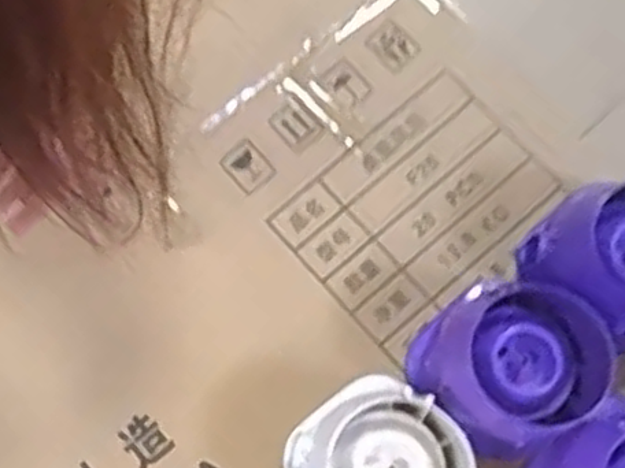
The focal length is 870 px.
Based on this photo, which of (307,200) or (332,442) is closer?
(332,442)

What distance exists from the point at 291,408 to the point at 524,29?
0.624 m

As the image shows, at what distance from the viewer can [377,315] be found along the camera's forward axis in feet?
2.724

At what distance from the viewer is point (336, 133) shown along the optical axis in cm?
87.6

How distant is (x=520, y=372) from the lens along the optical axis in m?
0.784

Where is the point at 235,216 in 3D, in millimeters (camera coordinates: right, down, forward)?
(-75, -16, 830)

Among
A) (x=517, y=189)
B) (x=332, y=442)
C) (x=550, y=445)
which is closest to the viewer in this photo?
(x=332, y=442)

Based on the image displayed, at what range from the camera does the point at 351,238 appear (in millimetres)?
845

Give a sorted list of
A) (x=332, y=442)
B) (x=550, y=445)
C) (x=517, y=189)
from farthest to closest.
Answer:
(x=517, y=189) → (x=550, y=445) → (x=332, y=442)

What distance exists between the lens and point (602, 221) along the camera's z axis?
81.9cm

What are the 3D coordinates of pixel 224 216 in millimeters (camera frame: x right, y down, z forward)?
(-85, -16, 829)

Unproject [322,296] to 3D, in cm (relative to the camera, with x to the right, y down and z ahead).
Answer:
(0.7, 5.9, 82.7)

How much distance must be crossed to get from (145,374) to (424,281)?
0.273 m

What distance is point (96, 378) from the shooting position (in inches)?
30.52

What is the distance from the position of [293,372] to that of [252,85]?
288 mm

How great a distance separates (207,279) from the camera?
2.672ft

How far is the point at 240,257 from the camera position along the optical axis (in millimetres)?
824

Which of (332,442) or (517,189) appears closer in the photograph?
(332,442)

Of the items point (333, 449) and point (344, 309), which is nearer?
point (333, 449)

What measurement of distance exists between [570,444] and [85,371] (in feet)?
1.386

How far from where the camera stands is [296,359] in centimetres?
80.7

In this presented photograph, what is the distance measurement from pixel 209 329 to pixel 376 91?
0.288 m

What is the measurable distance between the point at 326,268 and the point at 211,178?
5.44 inches
